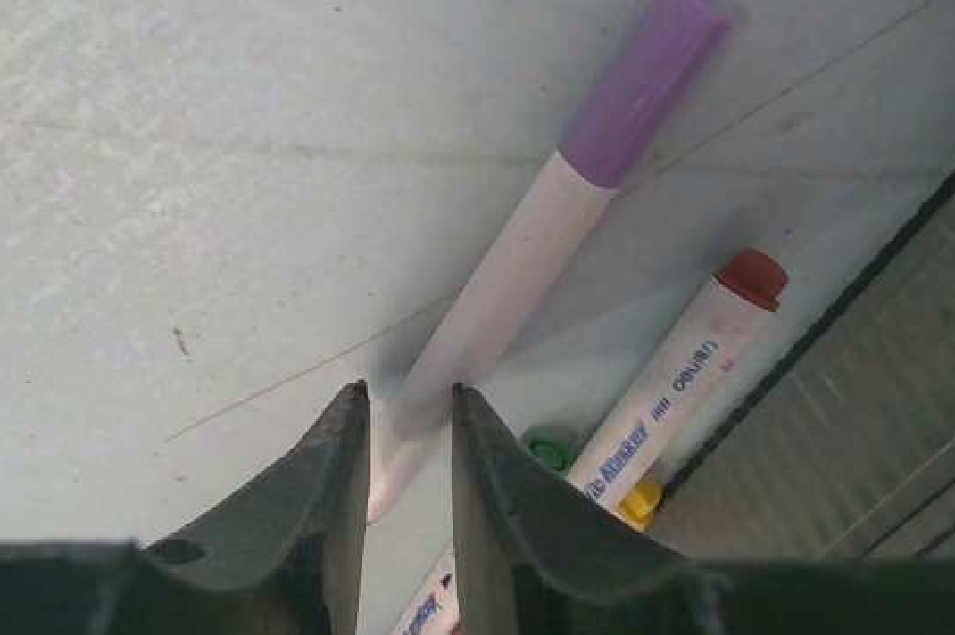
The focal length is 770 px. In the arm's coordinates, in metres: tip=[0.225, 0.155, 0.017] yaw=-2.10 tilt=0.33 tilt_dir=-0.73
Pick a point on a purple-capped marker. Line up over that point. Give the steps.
Purple-capped marker: pixel (675, 36)
Where the gripper would land: (407, 383)
Gap right in the picture ≈ 0.041 m
Gap up in the picture ≈ 0.068 m
Picture right, in the arm's axes = (cos(yaw), sin(yaw)) = (cos(-2.10), sin(-2.10)) = (-0.505, -0.863)
Picture up, in the arm's axes = (-sin(yaw), cos(yaw)) = (0.863, -0.505)
Move = gap right × picture right + gap up × picture up = 0.041 × (-0.505, -0.863) + 0.068 × (0.863, -0.505) = (0.038, -0.070) m
New position = tip + move = (0.225, 0.155) + (0.038, -0.070) = (0.263, 0.085) m
Length of the move = √(0.038² + (-0.070)²) = 0.080 m
Lined up already (within 0.02 m)? 0.080 ≥ 0.02, so no
